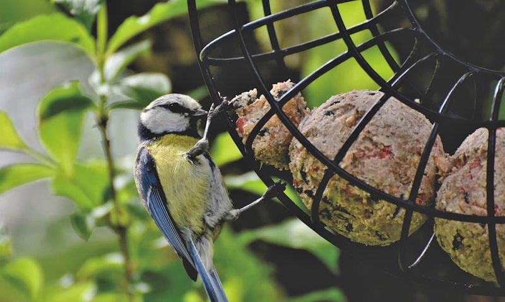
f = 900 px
depth from camera for the crumbly fat ball at (367, 163)
Options: 18 cm | 9 cm | 37 cm | 73 cm
Answer: 37 cm
i need the depth for the green leaf at (297, 240)
Options: 82 cm | 27 cm | 48 cm | 16 cm
Answer: 48 cm
If I'm looking through this camera, how far away is the spot at pixel (194, 164)?
Options: 46 cm | 96 cm
Answer: 46 cm
